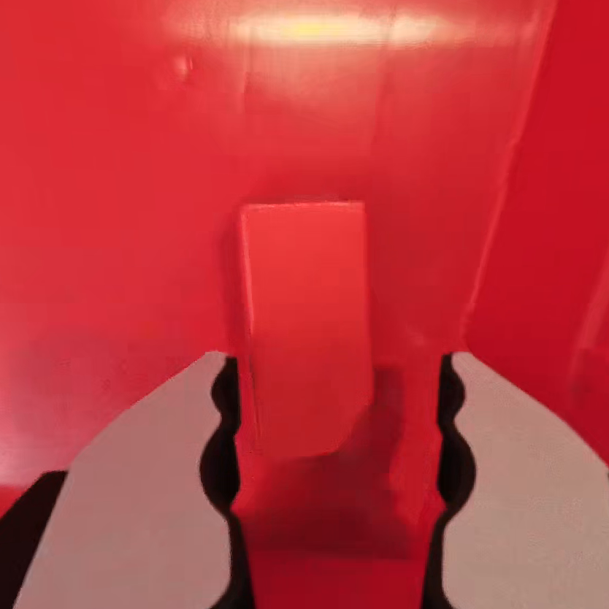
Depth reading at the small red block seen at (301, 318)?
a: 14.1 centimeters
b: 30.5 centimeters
a
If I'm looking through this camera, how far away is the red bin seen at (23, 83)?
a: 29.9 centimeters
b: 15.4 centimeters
b
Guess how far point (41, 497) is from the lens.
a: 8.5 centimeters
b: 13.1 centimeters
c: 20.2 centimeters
a
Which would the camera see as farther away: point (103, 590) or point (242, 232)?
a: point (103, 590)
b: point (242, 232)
b
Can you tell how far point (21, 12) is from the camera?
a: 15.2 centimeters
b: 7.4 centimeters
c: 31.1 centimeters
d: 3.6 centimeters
a
